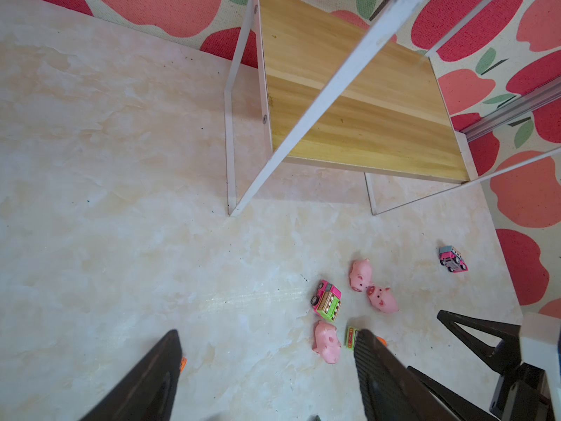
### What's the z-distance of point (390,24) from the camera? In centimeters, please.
around 10.1 centimeters

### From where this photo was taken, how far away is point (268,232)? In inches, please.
around 14.1 inches

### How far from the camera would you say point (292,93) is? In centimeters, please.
around 22.7 centimeters

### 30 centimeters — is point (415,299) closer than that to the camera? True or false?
false

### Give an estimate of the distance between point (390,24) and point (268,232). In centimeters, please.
around 28.5 centimeters

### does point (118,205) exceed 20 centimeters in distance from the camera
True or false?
true

